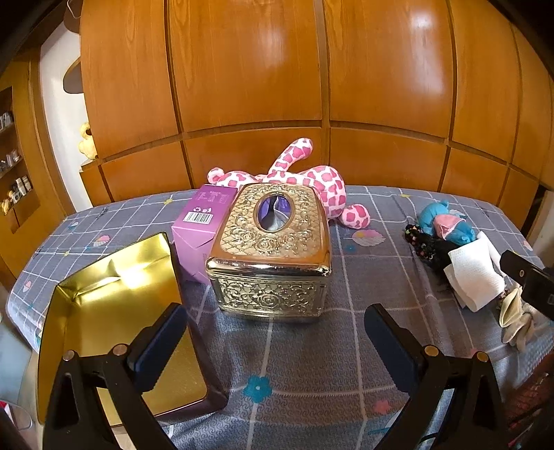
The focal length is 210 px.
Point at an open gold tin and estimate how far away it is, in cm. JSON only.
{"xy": [115, 312], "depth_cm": 25.3}
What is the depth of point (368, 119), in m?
0.43
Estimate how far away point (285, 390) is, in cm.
17.5
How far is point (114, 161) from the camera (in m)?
0.54
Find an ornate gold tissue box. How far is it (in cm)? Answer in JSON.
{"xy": [273, 249], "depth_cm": 19.3}
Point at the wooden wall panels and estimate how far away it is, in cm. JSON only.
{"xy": [277, 86], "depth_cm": 40.2}
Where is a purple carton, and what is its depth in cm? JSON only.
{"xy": [200, 222], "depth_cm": 24.6}
